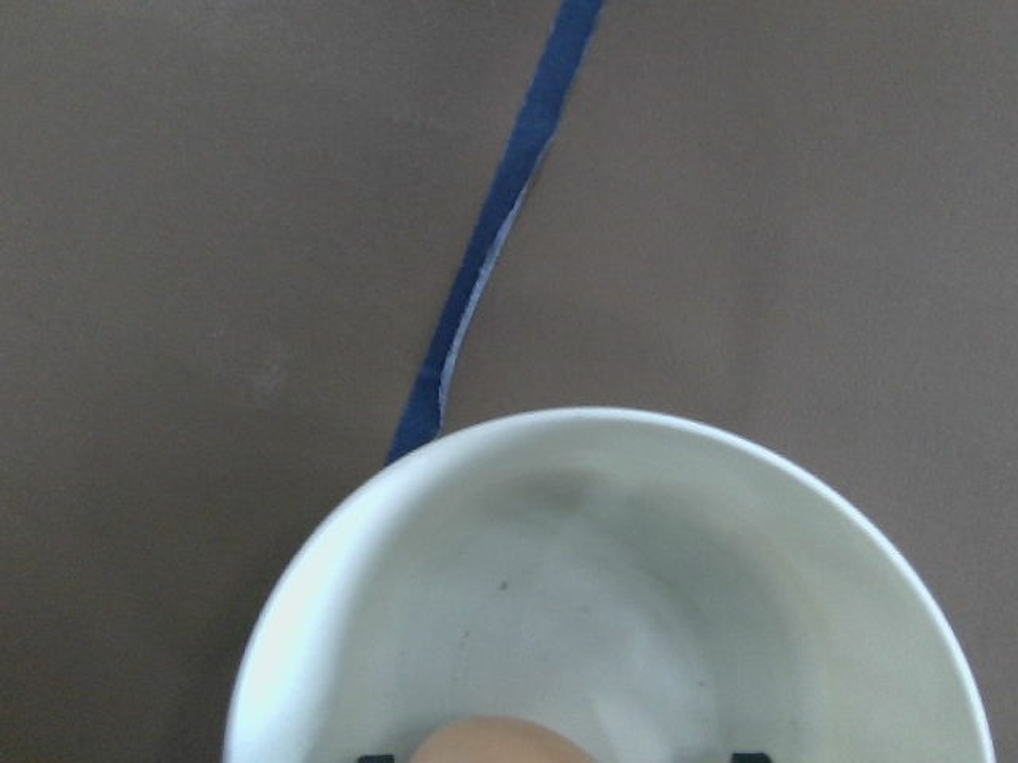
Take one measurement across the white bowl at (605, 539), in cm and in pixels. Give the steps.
True size ≈ 12.4 cm
Opposite edges: (277, 585), (923, 585)
Size in pixels = 923 - 277 = 646 px
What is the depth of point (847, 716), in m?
0.14
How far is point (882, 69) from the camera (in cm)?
17.1
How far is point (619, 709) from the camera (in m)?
0.16
